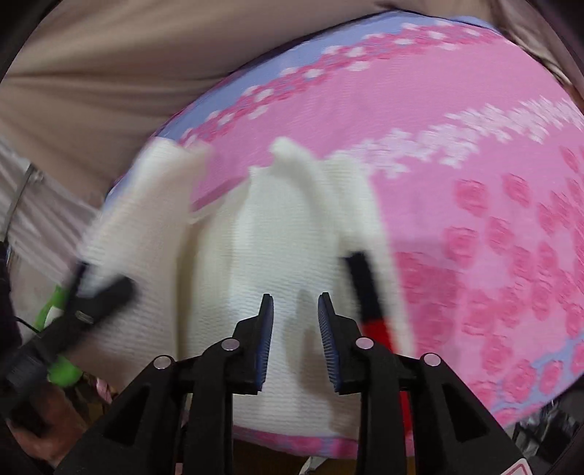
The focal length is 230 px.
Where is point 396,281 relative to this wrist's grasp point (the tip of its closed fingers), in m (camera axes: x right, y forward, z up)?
(0.083, 0.042, 0.009)

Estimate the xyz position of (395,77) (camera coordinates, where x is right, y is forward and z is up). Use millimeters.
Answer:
(148, 239, 247)

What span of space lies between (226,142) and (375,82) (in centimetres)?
26.6

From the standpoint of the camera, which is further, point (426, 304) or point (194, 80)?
point (194, 80)

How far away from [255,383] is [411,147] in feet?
0.79

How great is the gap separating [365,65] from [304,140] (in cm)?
20.5

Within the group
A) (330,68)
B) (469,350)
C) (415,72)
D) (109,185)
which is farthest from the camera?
(109,185)

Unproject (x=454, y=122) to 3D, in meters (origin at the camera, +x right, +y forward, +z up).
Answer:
(0.183, 0.181, 0.141)

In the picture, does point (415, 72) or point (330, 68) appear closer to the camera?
point (415, 72)

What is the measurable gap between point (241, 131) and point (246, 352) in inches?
14.52

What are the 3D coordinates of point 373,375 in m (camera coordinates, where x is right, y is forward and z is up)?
(0.026, 0.062, -0.041)

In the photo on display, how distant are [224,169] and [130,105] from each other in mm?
486

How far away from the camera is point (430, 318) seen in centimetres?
14.9

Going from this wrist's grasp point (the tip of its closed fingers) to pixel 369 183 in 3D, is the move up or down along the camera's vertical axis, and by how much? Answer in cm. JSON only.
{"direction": "up", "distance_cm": 9.9}

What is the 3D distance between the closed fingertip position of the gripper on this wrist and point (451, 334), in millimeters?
126

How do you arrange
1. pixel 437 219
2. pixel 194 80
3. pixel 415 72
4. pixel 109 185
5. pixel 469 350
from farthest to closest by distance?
pixel 109 185 > pixel 194 80 > pixel 415 72 > pixel 437 219 > pixel 469 350

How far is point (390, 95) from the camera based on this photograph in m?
0.23

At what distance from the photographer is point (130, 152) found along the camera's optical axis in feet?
1.99

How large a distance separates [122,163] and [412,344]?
0.94 metres

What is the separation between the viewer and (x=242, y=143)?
0.33 meters

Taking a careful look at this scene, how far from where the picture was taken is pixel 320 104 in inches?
11.07

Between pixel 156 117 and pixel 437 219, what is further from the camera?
pixel 156 117

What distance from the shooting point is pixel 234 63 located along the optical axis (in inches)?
18.59

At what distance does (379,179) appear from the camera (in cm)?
20.5

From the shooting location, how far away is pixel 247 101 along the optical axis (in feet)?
1.30

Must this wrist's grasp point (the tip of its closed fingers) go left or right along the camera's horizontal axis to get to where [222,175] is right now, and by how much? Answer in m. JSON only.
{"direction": "left", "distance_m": 0.108}

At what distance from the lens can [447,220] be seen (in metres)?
0.17
